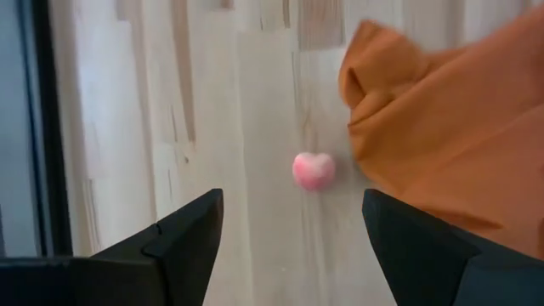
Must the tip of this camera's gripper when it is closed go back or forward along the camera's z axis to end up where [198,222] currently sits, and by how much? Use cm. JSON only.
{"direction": "back", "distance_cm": 3.2}

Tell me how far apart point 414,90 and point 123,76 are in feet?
0.831

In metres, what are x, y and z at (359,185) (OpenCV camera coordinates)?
(0.070, 0.025, 0.227)

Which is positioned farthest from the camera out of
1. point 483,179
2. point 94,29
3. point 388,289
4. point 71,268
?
point 94,29

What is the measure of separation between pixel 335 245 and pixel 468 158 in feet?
0.392

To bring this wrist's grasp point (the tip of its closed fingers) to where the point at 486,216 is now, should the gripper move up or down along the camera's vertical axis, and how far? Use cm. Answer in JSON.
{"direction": "down", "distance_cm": 1.9}

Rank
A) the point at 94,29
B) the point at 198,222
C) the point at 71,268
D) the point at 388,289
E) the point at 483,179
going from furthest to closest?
1. the point at 94,29
2. the point at 388,289
3. the point at 483,179
4. the point at 198,222
5. the point at 71,268

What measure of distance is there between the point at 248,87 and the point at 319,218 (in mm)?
128

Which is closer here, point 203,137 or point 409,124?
point 409,124

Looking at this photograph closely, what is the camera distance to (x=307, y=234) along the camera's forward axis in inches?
9.27

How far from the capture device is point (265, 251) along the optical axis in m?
0.242

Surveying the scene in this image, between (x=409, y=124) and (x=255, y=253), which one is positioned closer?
(x=409, y=124)

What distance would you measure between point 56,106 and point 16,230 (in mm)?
132

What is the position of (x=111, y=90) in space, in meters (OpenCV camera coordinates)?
(-0.156, -0.062, 0.263)

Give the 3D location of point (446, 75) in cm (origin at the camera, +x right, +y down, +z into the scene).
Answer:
(12.3, -5.7, 19.4)

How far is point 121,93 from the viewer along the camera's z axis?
0.261 meters

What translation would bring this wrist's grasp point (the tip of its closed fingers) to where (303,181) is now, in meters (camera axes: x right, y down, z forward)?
(0.013, 0.001, 0.104)

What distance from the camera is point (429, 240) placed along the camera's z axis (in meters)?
0.069

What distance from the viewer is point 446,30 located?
212 mm

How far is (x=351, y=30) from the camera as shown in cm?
22.4

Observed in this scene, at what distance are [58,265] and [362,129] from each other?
19.3 cm

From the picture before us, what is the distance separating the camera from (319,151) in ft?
0.760

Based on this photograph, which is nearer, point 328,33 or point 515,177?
point 515,177

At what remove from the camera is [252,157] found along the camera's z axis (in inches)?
9.51

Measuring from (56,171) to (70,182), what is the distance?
0.016 meters

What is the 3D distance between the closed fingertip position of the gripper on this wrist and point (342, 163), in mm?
128

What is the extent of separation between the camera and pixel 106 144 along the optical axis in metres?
0.265
